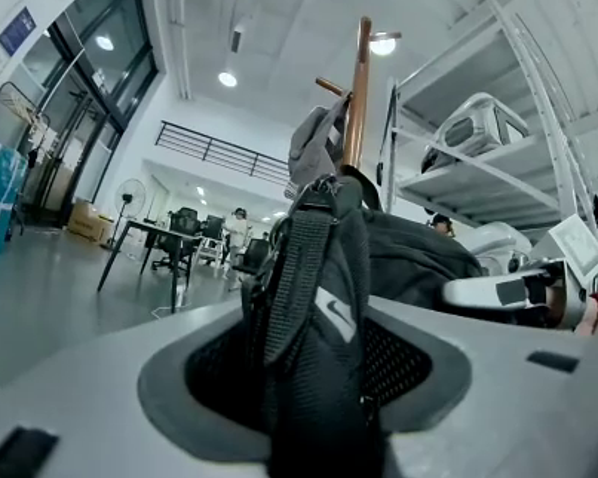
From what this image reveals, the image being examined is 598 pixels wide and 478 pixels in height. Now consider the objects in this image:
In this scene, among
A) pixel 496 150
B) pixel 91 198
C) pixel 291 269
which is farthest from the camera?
pixel 91 198

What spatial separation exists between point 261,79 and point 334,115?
5.516 metres

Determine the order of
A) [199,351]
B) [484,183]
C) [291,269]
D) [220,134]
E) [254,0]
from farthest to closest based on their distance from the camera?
[220,134], [254,0], [484,183], [291,269], [199,351]

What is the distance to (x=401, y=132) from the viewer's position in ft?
2.532

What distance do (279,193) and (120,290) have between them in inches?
179.41

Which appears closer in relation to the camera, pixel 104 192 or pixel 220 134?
pixel 104 192

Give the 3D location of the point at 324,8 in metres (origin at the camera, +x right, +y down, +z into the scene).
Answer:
(0.427, -3.653, 2.393)

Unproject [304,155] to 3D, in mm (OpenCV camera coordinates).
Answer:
(10, -131, 334)

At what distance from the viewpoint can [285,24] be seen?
2.874 metres

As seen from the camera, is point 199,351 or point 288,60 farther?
point 288,60

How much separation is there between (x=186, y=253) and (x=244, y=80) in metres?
4.331

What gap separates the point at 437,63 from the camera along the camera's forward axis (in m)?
0.628

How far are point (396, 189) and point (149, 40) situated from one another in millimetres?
5807

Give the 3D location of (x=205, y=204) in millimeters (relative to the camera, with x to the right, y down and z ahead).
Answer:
(-2542, -883, 5763)

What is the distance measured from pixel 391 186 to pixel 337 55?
13.751 feet

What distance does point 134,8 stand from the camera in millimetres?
2072

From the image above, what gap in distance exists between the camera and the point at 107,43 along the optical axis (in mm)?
2092

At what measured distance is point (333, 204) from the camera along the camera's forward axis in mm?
104

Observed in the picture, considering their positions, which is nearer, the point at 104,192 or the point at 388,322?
the point at 388,322

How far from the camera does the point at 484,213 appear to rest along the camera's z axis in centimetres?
92.3

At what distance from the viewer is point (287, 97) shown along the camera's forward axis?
492.1 centimetres

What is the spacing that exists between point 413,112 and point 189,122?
620.0cm

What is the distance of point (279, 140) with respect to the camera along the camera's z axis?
604.4 cm
